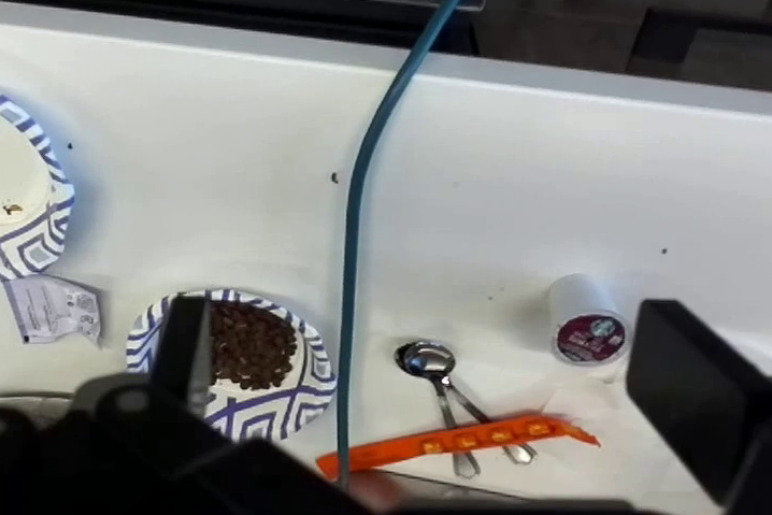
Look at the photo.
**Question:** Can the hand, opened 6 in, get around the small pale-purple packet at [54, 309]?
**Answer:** Yes.

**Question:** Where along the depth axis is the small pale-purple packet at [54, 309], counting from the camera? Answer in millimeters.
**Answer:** About 589 mm.

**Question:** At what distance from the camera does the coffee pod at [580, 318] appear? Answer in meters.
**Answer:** About 0.481 m.

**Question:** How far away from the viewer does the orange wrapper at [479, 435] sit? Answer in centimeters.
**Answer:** About 59.2 cm.

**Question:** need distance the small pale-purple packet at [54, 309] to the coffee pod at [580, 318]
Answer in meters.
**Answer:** About 0.366 m.

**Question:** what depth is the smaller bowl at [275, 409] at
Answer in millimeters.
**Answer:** About 592 mm.

